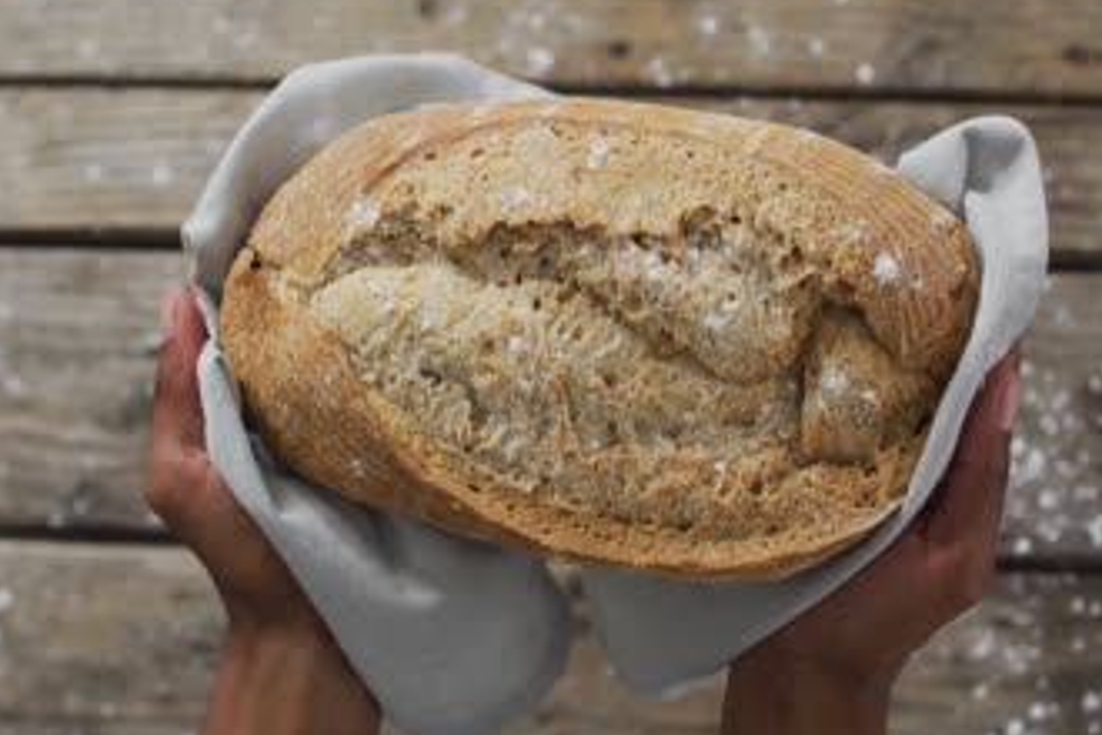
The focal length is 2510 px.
What is the maximum extent of the crusty bread loaf @ 602,329? 25 centimetres
Depth to the crusty bread loaf @ 602,329, please. 85 centimetres
